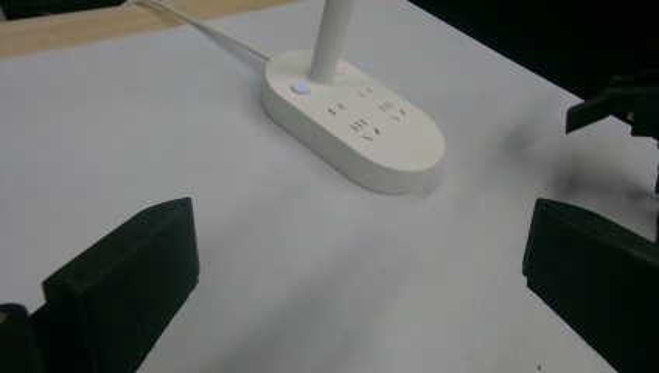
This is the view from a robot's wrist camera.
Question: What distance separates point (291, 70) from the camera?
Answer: Around 30.6 cm

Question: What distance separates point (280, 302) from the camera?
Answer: Around 20.3 cm

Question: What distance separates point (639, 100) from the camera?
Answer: Around 28.0 cm

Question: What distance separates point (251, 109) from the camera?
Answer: Around 30.5 cm

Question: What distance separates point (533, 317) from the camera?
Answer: Around 23.7 cm

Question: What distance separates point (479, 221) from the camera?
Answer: Around 28.3 cm

